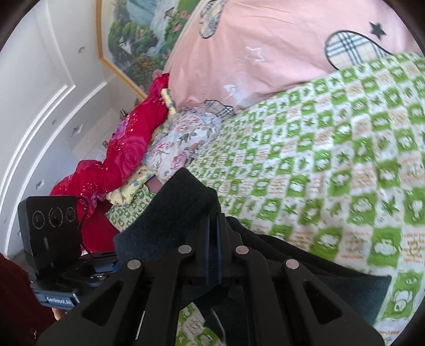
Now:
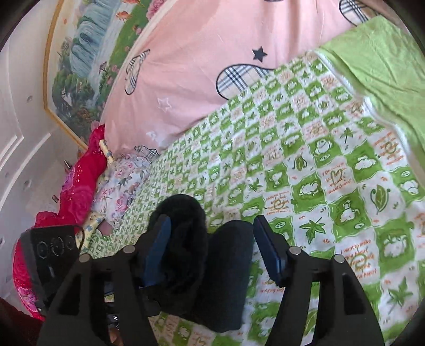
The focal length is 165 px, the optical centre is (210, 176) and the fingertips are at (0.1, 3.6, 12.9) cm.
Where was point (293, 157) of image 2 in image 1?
out of view
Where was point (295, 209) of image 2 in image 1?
out of view
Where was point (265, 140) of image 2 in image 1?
[402, 143]
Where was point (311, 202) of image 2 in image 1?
out of view
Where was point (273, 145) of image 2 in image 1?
[413, 157]
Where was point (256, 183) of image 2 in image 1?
[392, 204]
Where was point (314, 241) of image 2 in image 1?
out of view
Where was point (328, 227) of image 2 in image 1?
out of view
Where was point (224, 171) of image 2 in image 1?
[338, 163]
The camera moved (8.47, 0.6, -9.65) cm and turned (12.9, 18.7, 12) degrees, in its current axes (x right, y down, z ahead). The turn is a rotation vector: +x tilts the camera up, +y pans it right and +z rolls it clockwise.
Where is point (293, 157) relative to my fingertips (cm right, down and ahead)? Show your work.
Same point in image 1: out of view, so can't triangulate
Depth by eye ≈ 19.1 cm
Right of the camera ≈ 10.7 cm
Down from the camera ≈ -2.5 cm
From the fingertips = (right, down, depth) - fingertips = (10.7, -2.5, 19.1) - (0.1, 3.6, 12.9) = (10.6, -6.1, 6.2) cm
Between the fingers? no
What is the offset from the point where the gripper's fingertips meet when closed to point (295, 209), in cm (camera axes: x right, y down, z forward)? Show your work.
Same point in image 1: out of view, so can't triangulate
Depth by eye ≈ 15.2 cm
Right of the camera ≈ 8.8 cm
Down from the camera ≈ 3.4 cm
From the fingertips = (right, down, depth) - fingertips = (8.8, 3.4, 15.2) - (0.1, 3.6, 12.9) = (8.7, -0.2, 2.3) cm
Between the fingers? no
